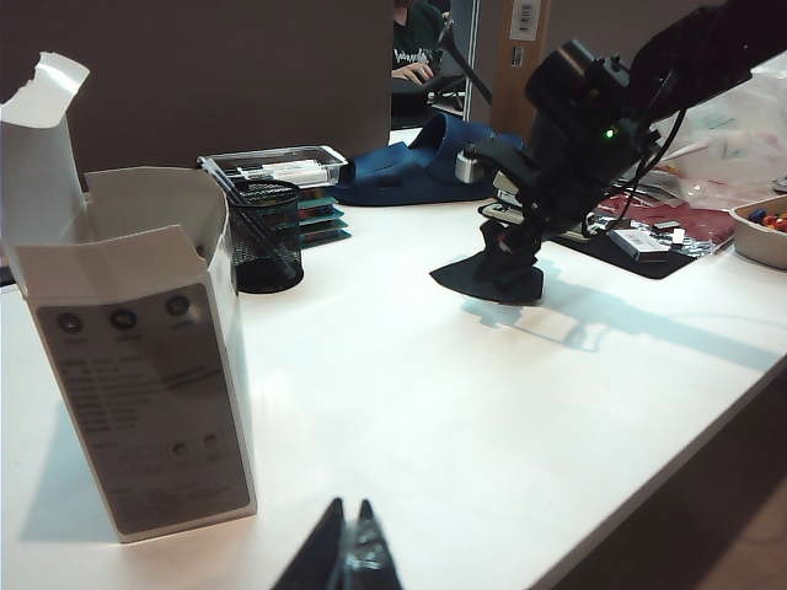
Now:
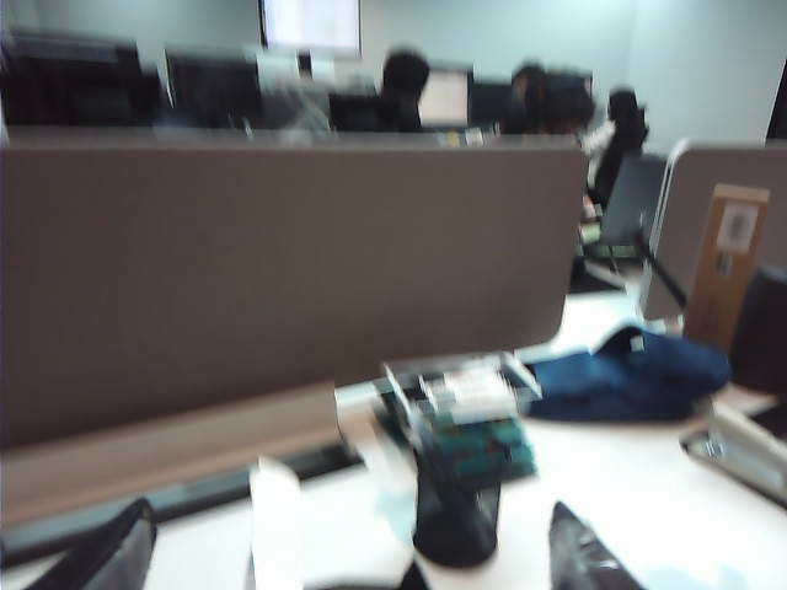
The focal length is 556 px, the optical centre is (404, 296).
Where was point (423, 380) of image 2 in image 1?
[241, 168]
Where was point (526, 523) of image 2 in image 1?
[332, 264]
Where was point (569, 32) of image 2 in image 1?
out of view
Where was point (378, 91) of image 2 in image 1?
out of view
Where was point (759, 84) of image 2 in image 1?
out of view
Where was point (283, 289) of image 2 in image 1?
hidden
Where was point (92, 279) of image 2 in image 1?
out of view
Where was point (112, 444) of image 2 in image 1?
out of view
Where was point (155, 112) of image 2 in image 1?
out of view
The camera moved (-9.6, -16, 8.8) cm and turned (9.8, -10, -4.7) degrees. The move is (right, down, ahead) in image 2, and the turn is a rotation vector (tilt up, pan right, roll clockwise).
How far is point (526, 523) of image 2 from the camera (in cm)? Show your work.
Same point in image 1: (332, 264)
Lens distortion: small
Without the rotation = (332, 264) rotated by (-9.8, 10, 4.7) degrees = (428, 358)
Disparity in y = 358 - 523 = -165 px
Pixels from centre = 358 - 296 = 62 px
Depth = (focal length * move down - pixels from centre * move ahead) / disparity = (556 * (-16) - 62 * 8.8) / (-165) = (-8896 - 545.6) / (-165) = -9441.6 / (-165) = 57.2 cm
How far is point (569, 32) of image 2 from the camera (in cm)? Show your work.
Same point in image 1: out of view, so can't triangulate
Depth: about 490.6 cm
